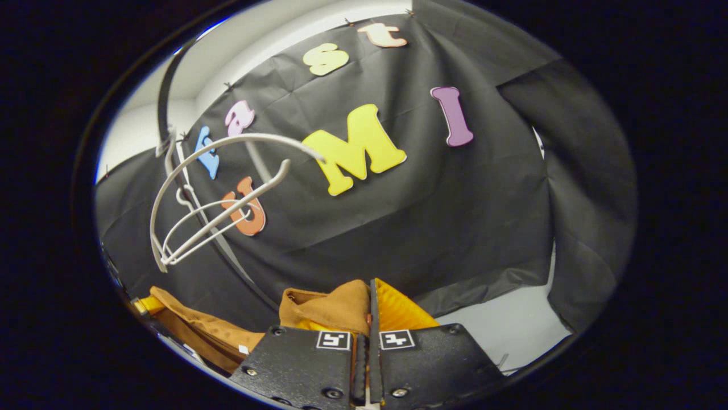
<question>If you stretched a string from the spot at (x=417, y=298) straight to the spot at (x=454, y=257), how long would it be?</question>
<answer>Estimated: 15.3 inches.</answer>
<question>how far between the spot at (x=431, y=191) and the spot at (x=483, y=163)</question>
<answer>That's roughly 10.7 inches.</answer>
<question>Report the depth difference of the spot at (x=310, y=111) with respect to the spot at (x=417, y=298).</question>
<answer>Roughly -12.8 inches.</answer>
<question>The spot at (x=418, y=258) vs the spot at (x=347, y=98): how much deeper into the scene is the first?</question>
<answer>About 7.9 inches further away.</answer>
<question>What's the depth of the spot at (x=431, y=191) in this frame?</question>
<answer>It's about 26.9 inches away.</answer>
